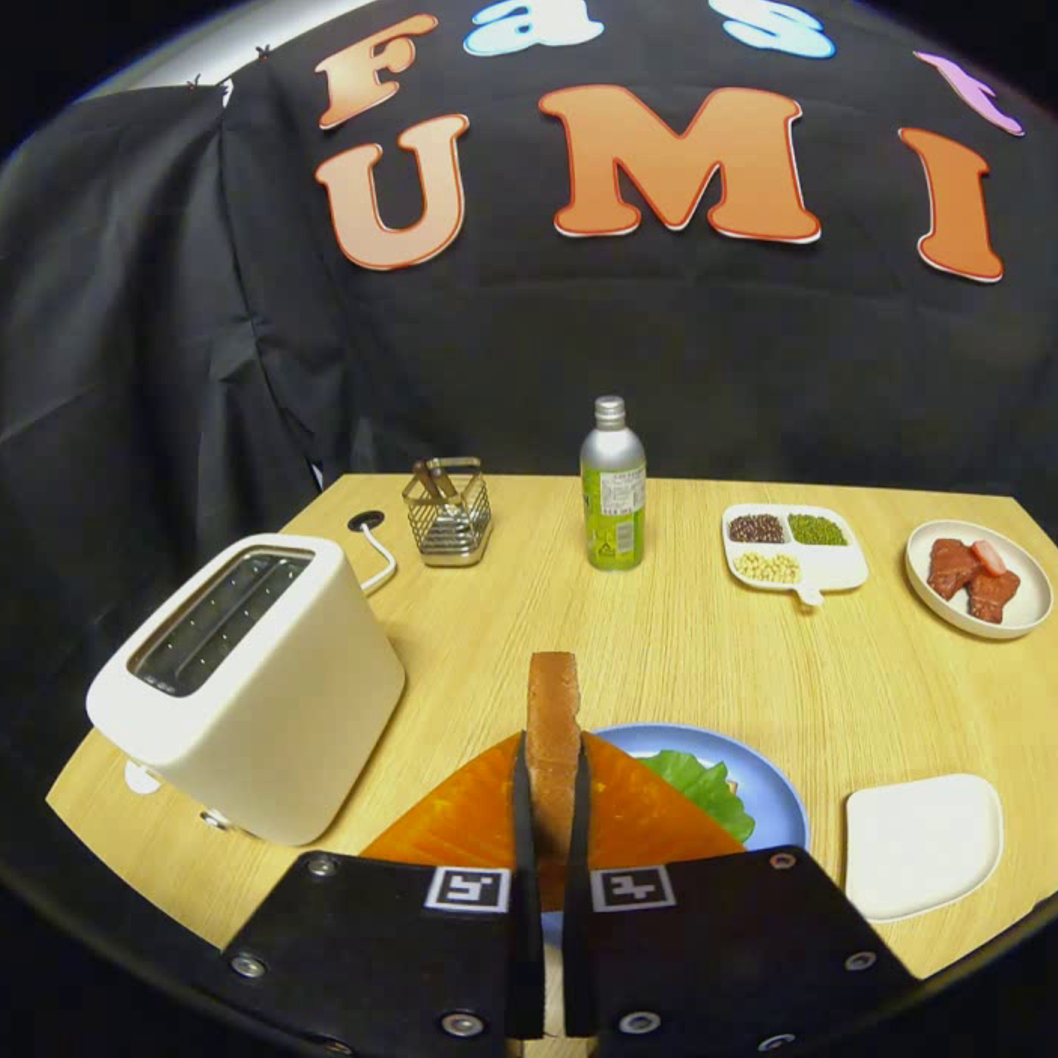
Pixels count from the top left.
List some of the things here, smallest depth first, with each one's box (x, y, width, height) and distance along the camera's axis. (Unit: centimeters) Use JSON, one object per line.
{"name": "white toaster", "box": [87, 534, 318, 312], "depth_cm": 22.4}
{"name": "blue plate", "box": [542, 722, 268, 222], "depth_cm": 25.1}
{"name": "green lettuce leaf", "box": [643, 749, 112, 94], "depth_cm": 27.3}
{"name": "red meat piece", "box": [927, 539, 54, 60], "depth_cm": 42.7}
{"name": "green silver bottle", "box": [579, 396, 67, 174], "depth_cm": 45.7}
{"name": "white divided plate", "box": [721, 504, 147, 103], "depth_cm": 47.7}
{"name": "metal wire basket", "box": [402, 458, 90, 108], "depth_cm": 50.5}

